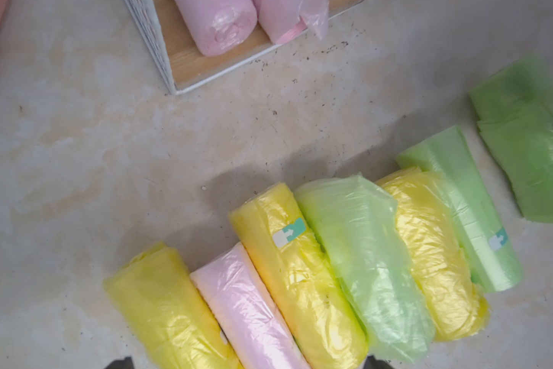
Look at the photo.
From the camera's viewpoint, on which side of the green roll seen at (442, 154) is the pink roll seen at (230, 286) located: left or right?
=> left
If the gripper must move toward the yellow roll seen at (152, 290), should it shift right or left in the camera image?
=> left
Moving a pointer leftward across the image, is the yellow roll seen at (152, 290) reached after the green roll seen at (442, 154)?
=> yes
If the image were displayed upside down on a monitor, which of the green roll seen at (442, 154) or the yellow roll seen at (152, 290) would a viewer see further up the screen?
=> the yellow roll
